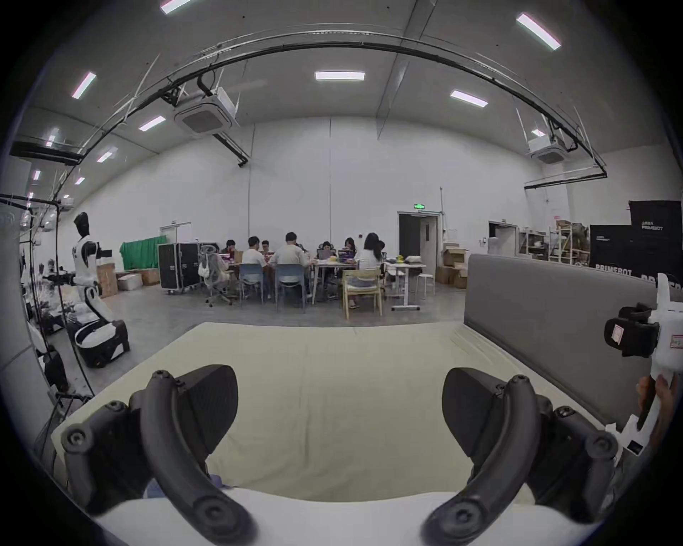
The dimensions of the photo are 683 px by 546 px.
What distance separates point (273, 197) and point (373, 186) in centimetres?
299.1

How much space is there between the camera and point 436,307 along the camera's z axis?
10.770ft

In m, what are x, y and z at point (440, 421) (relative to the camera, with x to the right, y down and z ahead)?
(0.318, 0.477, 0.488)

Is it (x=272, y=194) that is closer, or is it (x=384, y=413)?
(x=384, y=413)

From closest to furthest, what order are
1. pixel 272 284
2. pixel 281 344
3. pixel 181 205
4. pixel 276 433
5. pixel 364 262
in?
pixel 276 433 < pixel 281 344 < pixel 364 262 < pixel 272 284 < pixel 181 205

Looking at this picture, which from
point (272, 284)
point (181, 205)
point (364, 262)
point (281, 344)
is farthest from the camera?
point (181, 205)

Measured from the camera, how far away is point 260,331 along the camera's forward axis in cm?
124.1

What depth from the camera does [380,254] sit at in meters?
2.860

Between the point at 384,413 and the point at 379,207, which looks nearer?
the point at 384,413

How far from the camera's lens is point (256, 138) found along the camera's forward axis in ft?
17.416

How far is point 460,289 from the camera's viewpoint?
4574 mm

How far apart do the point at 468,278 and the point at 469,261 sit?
0.123 metres

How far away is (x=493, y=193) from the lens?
228.93 inches

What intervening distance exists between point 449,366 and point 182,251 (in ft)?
18.210

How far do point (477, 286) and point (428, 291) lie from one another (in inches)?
142.95

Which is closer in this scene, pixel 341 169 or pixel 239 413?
pixel 239 413

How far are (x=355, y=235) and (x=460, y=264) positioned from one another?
10.535 feet

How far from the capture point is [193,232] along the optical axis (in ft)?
18.463

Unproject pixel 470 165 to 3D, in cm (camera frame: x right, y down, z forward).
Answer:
(458.9, -385.0, 563.4)

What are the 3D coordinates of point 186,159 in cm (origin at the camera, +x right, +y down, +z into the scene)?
(-560.1, -411.3, 520.0)

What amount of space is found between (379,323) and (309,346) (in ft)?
5.815

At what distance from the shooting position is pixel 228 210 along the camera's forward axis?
5604mm

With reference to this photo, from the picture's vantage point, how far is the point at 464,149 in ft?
18.172
